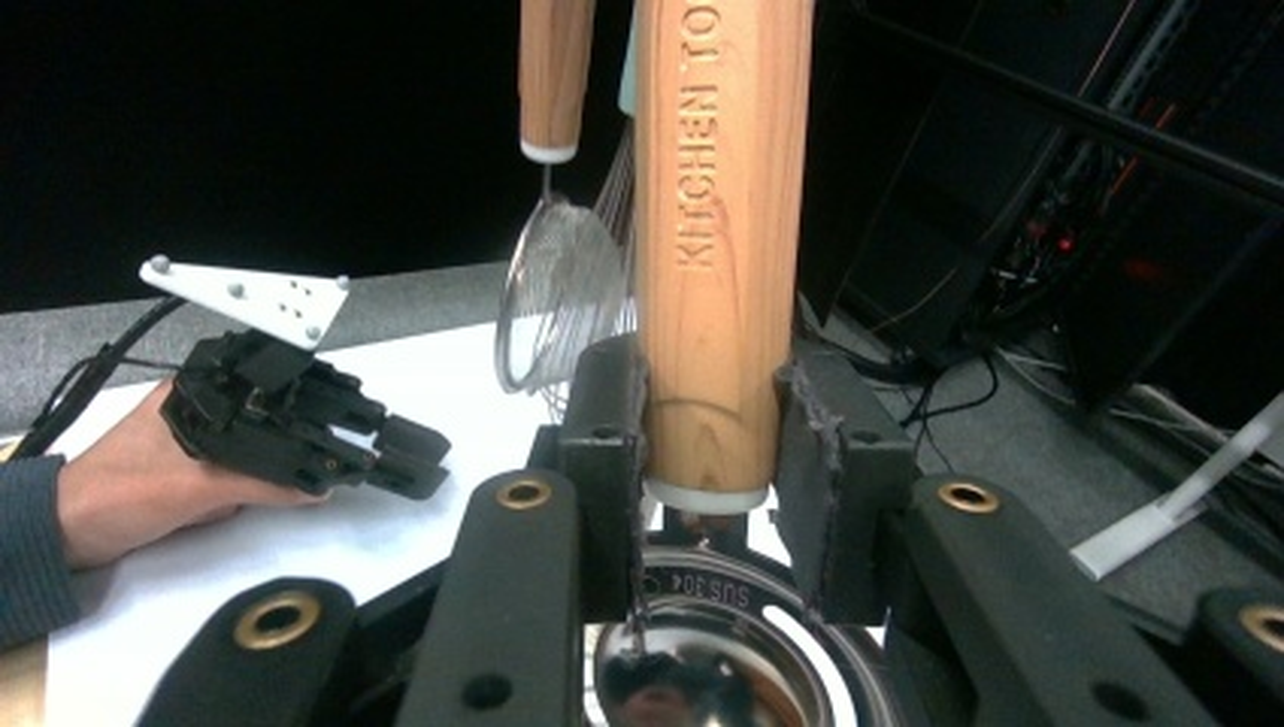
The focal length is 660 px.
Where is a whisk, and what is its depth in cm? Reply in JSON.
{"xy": [567, 295], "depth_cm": 20.4}
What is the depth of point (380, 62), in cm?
118.2
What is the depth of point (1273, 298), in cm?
155.6
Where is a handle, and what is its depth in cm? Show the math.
Location: (722, 228)
Endpoints: (636, 253), (794, 258)
Apparent size = sqrt((794 - 636)^2 + (258 - 253)^2) = 158 px
Physical size: about 2.3 cm
Depth = focal length * physical size / apparent size = 660 * 2.3 / 158 = 9.6 cm
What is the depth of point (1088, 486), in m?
1.54
